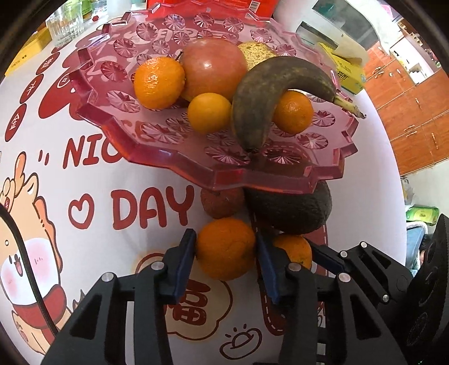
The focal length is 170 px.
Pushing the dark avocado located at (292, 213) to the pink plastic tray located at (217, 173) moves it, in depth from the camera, closer
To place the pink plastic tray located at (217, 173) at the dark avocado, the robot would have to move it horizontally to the right in the image.
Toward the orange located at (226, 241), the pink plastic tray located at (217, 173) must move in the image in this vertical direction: down.
